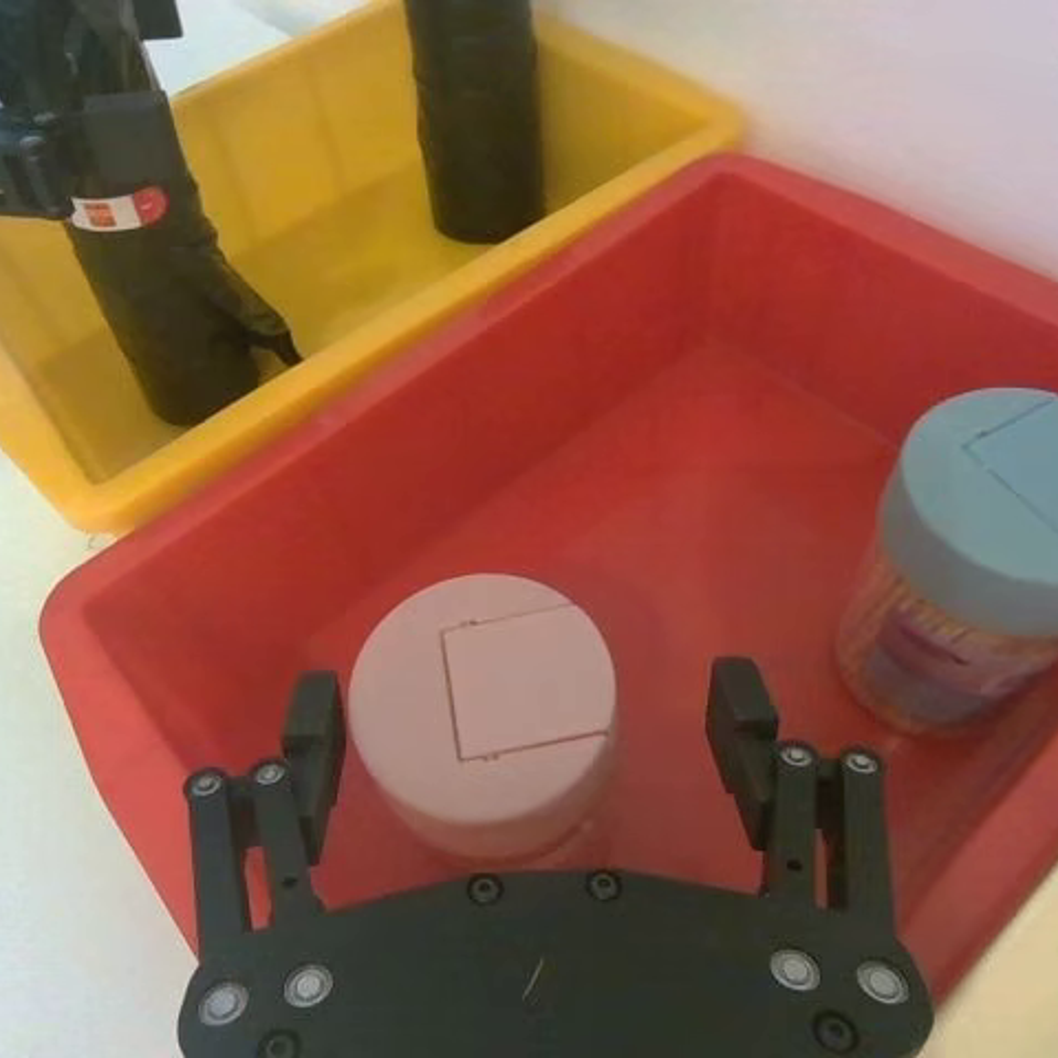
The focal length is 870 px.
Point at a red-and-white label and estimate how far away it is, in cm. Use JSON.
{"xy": [131, 210], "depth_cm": 23.8}
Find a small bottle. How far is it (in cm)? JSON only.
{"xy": [1028, 508], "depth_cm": 16.3}
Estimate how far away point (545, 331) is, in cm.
25.5
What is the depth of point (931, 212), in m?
0.257
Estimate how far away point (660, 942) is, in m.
0.103
